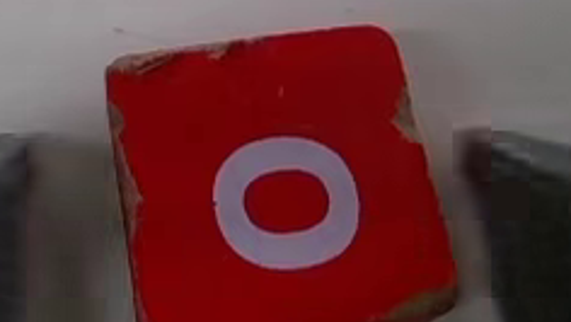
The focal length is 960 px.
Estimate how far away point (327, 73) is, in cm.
9.8
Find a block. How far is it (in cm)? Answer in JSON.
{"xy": [281, 202], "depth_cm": 9.2}
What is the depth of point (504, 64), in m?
0.11
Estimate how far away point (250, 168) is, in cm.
9.4
